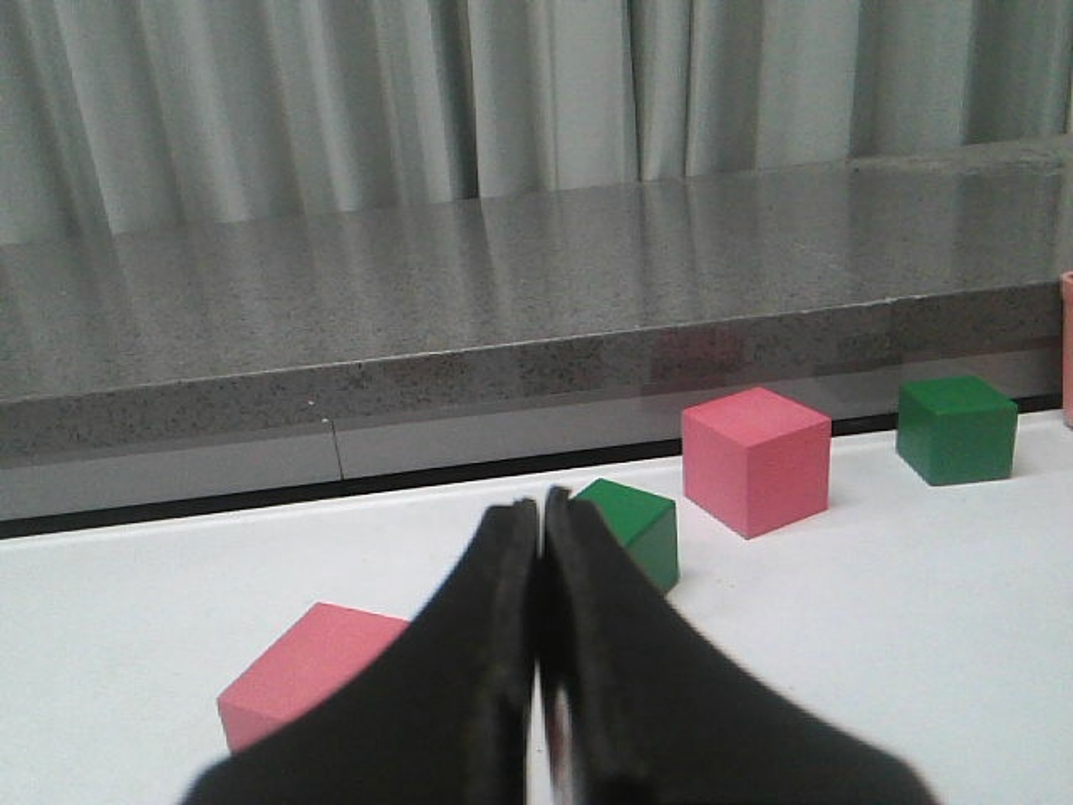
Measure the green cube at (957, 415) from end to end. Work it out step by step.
Physical size ≈ 6.5 cm
Endpoints: (957, 378), (957, 482)
Apparent size = 482 - 378 = 104 px
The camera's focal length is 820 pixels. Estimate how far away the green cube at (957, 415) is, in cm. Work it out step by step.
Distance from the camera = focal length × physical size / apparent size = 820 × 6.5 / 104 = 51.2 cm
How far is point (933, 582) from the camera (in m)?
0.419
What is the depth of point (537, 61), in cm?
108.3
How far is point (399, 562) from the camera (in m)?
0.480
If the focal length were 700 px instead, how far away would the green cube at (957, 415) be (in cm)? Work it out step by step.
Distance from the camera = focal length × physical size / apparent size = 700 × 6.5 / 104 = 43.8 cm
